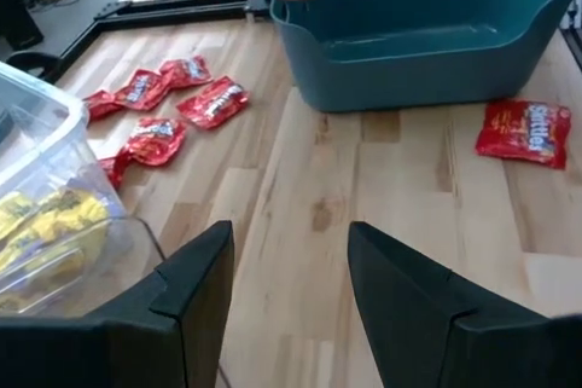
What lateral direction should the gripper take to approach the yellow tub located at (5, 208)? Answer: left
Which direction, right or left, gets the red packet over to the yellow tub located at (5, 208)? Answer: left
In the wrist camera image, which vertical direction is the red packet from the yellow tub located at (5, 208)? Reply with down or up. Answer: up
